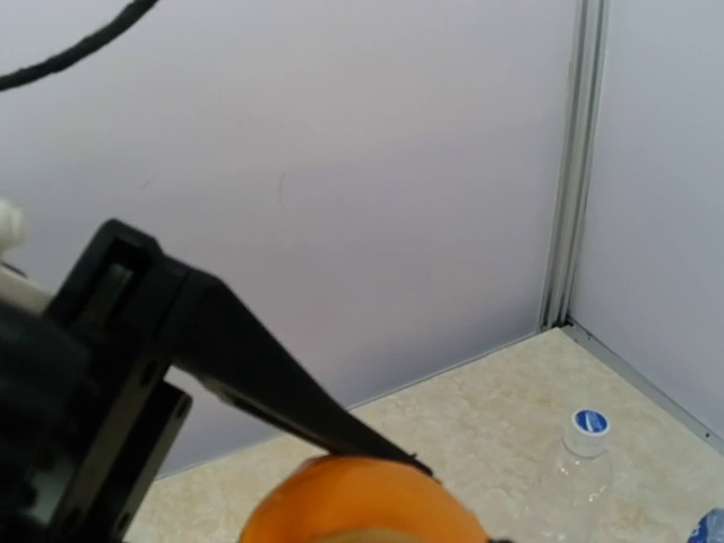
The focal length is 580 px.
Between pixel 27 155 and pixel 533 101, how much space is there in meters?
0.56

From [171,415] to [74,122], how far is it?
413 millimetres

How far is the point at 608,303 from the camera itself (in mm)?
785

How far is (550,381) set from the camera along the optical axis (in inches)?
28.92

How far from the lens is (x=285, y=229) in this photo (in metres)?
0.61

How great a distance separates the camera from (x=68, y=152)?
0.47 metres

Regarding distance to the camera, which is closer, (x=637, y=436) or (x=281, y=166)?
(x=281, y=166)

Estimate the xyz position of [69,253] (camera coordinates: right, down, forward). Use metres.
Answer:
(-0.272, -0.017, 0.514)

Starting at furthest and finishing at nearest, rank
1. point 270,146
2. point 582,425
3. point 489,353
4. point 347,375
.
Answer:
point 489,353
point 347,375
point 270,146
point 582,425

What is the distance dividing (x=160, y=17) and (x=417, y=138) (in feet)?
0.99

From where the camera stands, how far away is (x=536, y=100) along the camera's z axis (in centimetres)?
68.0

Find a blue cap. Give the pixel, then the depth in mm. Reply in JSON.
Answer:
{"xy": [586, 424], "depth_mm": 395}

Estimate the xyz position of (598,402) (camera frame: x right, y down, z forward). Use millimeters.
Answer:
(310, 166, 696)

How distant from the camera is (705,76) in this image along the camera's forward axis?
0.55m

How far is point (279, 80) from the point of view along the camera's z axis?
1.740ft

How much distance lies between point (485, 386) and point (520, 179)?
273 mm

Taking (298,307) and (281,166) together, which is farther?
(298,307)

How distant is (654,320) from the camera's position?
71.1 centimetres
